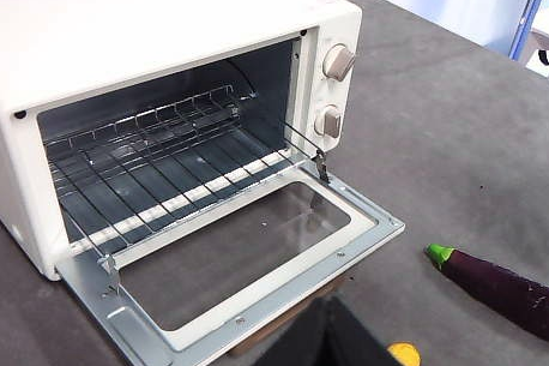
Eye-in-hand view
How much does the wrist need to advance for the fingertips to be even with the eggplant, in millimeters? Roughly is fine. Answer in JSON. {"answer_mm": 362}
Should the end effector go left or right so it's aligned with the eggplant? Answer in JSON. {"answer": "right"}
